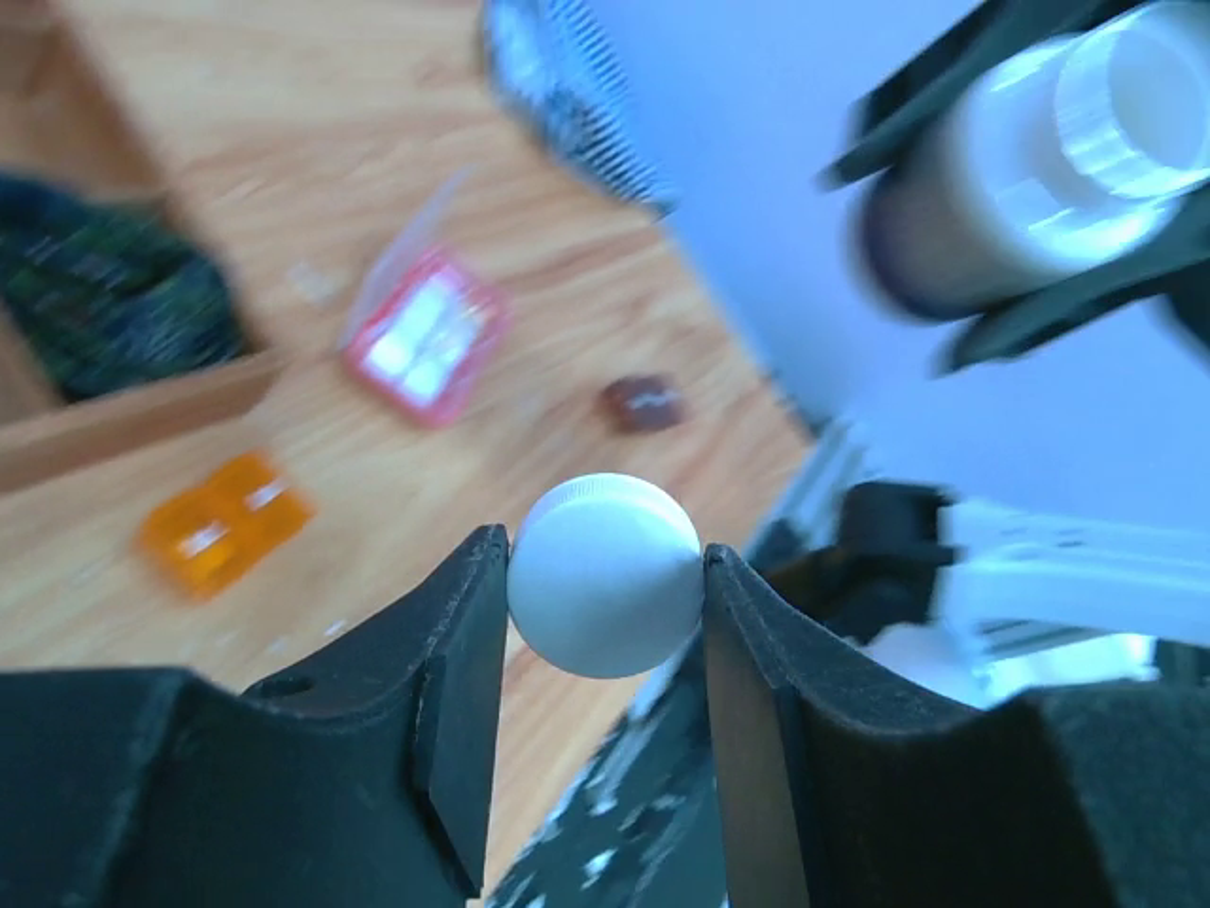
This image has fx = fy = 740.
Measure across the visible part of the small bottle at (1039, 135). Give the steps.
Physical size ~ 4.8 cm
Edges: (1010, 59), (1090, 267)
Size in pixels = sqrt((1090 - 1010)**2 + (267 - 59)**2) = 223 px
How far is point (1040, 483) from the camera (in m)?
0.717
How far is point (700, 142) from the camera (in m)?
0.736
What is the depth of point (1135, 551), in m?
0.413
